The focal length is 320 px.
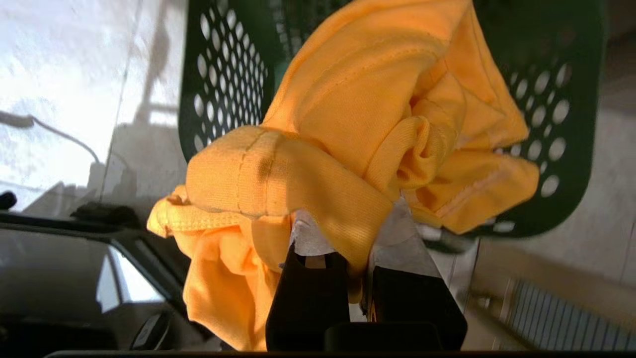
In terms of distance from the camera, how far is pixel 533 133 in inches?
14.94

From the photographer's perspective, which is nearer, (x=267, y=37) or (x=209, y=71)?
(x=209, y=71)

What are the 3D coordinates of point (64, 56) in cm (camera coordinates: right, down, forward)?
(-45.4, -21.8, 58.0)

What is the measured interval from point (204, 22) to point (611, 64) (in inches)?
23.31

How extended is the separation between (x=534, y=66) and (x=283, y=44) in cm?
34.4

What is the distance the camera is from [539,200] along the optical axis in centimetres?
32.9

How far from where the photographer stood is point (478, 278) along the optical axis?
590mm

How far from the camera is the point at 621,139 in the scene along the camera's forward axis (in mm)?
618

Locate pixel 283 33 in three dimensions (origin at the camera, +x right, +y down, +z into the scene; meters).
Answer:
(-0.051, -0.213, 0.479)

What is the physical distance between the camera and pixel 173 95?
1.932 feet

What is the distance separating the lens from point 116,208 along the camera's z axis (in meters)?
0.51

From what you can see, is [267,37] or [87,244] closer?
[87,244]

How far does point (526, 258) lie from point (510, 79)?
25.8cm

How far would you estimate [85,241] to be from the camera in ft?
1.13

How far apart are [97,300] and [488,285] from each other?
57.5 centimetres

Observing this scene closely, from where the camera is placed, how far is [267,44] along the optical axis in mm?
492

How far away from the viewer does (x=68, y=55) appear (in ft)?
1.90

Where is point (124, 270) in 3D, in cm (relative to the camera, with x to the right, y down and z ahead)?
(-20.7, 9.9, 34.7)

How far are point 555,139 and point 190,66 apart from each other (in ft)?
1.28

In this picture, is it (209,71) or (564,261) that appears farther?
(564,261)

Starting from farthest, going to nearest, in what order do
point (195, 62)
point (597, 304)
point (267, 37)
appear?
point (267, 37) → point (597, 304) → point (195, 62)

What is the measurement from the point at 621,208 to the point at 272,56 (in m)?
0.72

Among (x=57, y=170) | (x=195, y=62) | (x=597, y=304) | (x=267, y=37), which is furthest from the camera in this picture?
(x=57, y=170)
